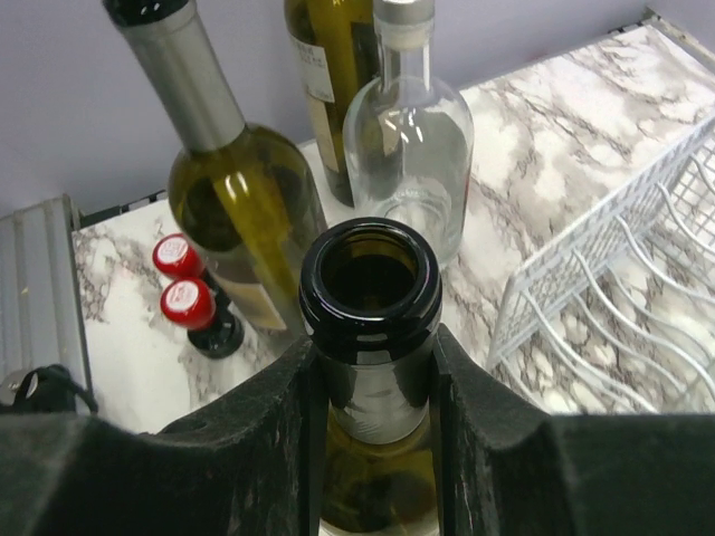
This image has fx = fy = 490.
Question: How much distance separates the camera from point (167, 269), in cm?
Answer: Somewhere near 37.3 cm.

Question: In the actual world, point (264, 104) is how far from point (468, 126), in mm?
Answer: roughly 269 mm

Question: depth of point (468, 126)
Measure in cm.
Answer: 32.3 cm, roughly.

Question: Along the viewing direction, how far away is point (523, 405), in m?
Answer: That's 0.082 m.

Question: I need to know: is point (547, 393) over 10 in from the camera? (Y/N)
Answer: Y

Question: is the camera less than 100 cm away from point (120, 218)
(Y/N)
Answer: Y

